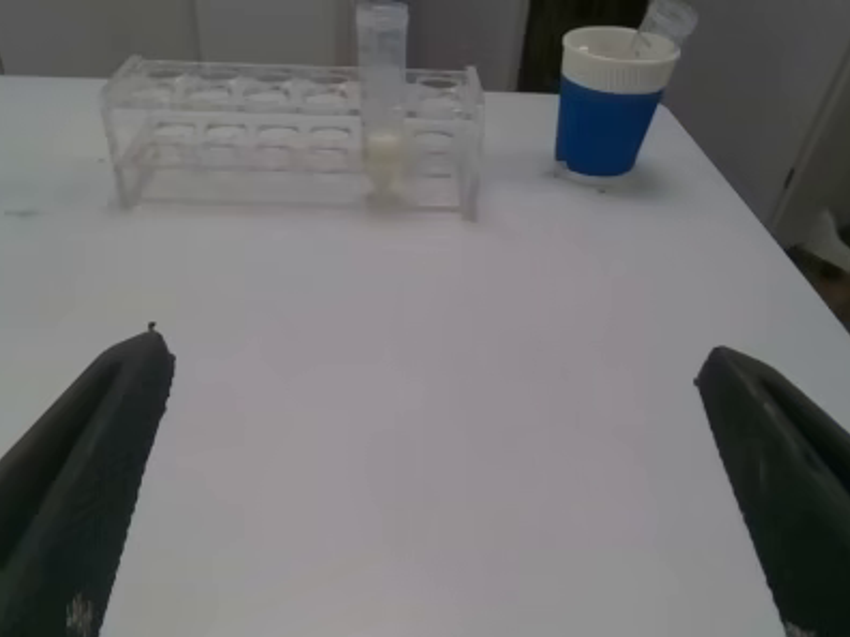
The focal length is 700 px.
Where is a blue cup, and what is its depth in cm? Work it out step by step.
Position in the image: (619, 76)
Edges: (561, 100), (655, 107)
Apparent size = sqrt((655 - 561)**2 + (107 - 100)**2) = 94 px
Real size ~ 6.3 cm
Distance = focal length * real size / apparent size = 700 * 6.3 / 94 = 46.9 cm
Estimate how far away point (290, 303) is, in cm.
38.7
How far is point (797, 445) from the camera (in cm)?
9.3
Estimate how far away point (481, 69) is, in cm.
117.6
